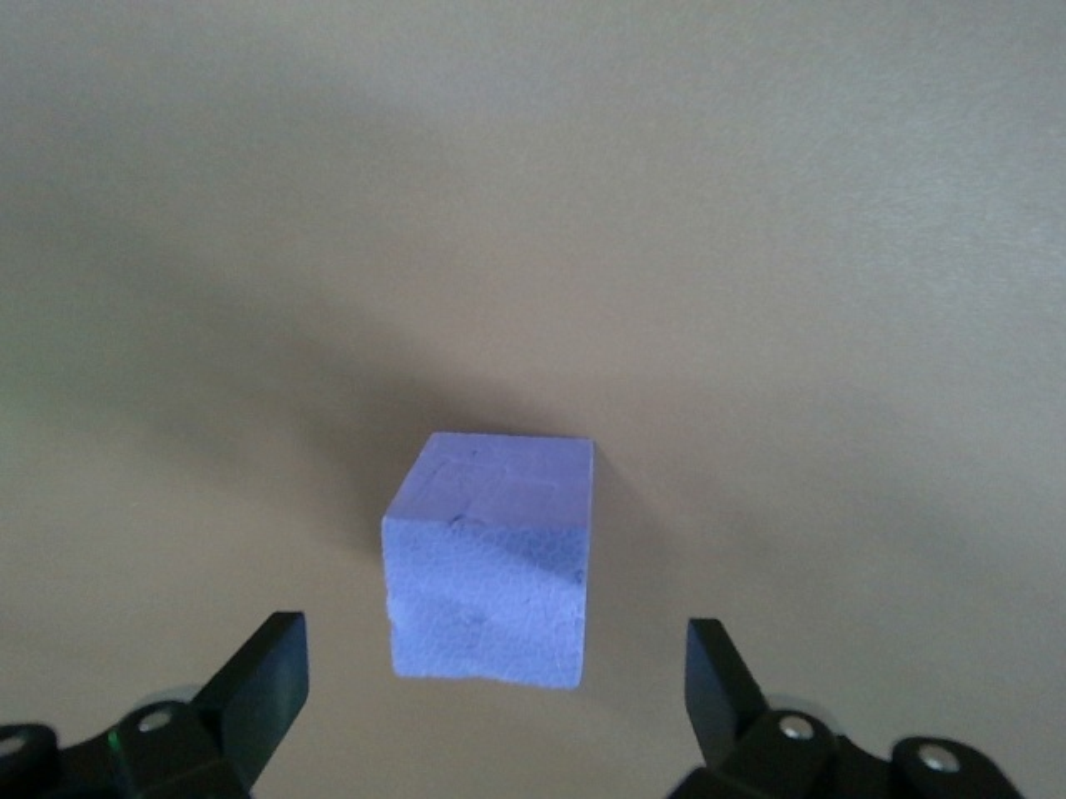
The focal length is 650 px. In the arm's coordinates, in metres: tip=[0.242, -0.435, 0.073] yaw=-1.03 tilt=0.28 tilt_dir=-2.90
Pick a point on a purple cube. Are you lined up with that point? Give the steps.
Purple cube: pixel (487, 525)
Where the gripper would land: (507, 602)
Gap right in the image ~ -0.005 m
Gap up in the image ~ 0.025 m
Image right, in the arm's axes = (cos(yaw), sin(yaw)) = (cos(-1.03), sin(-1.03)) = (0.515, -0.857)
Image up, in the arm's axes = (-sin(yaw), cos(yaw)) = (0.857, 0.515)
Move = gap right * image right + gap up * image up = -0.005 * (0.515, -0.857) + 0.025 * (0.857, 0.515) = (0.019, 0.017) m
Target = tip + move = (0.242, -0.435) + (0.019, 0.017) = (0.261, -0.418) m
Length of the move = sqrt(0.019**2 + 0.017**2) = 0.025 m
Lined up (within 0.02 m)? 0.025 >= 0.02, so no
